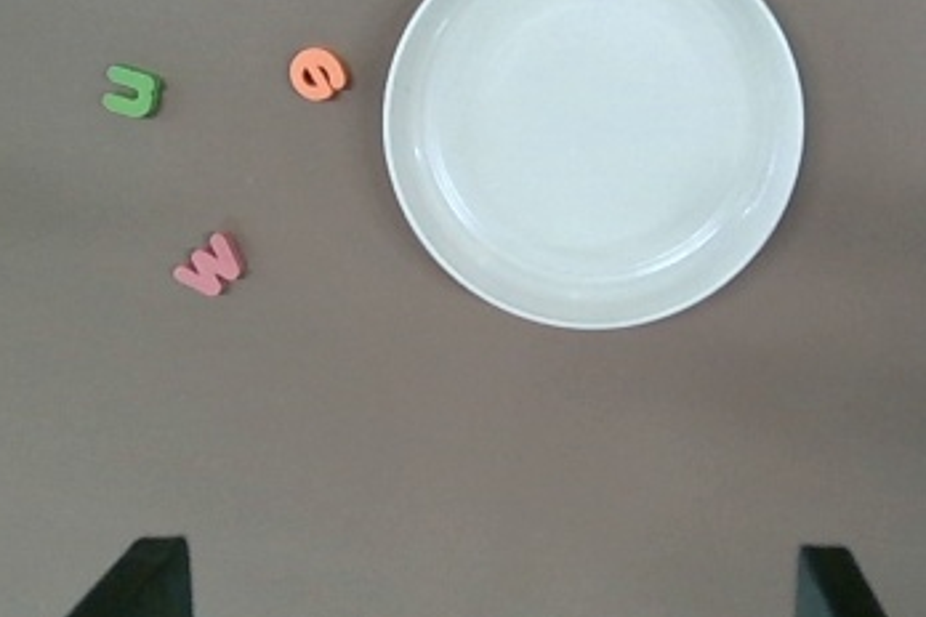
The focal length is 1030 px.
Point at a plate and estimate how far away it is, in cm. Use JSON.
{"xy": [597, 128], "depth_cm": 50.8}
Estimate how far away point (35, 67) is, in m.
0.517
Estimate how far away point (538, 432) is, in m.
0.558
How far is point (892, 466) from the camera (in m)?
0.553
